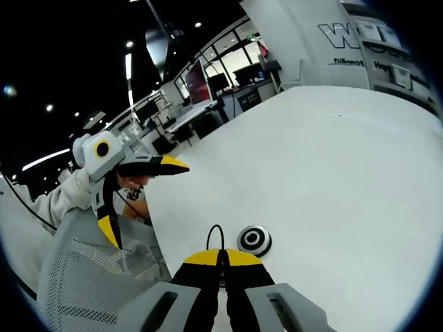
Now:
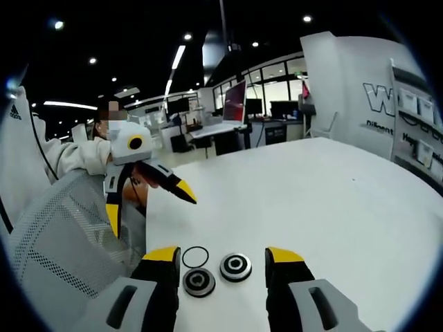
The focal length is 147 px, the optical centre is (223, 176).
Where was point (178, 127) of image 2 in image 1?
[155, 130]
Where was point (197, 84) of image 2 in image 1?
[157, 83]
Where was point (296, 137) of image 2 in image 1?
[270, 96]
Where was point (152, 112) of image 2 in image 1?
[125, 127]
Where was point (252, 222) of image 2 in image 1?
[255, 189]
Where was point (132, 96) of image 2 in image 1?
[100, 121]
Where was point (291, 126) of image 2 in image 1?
[262, 87]
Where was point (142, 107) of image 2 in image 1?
[114, 127]
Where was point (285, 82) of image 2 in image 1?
[241, 49]
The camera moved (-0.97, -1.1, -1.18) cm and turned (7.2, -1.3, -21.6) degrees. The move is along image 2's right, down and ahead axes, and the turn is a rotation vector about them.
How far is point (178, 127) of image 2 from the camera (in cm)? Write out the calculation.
Same point in image 1: (155, 130)
Lens distortion: too large to triangulate
Estimated depth ≈ 317.6 cm
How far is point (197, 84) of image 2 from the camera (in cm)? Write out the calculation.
Same point in image 1: (157, 83)
Lens distortion: too large to triangulate
Estimated depth ≈ 399.4 cm
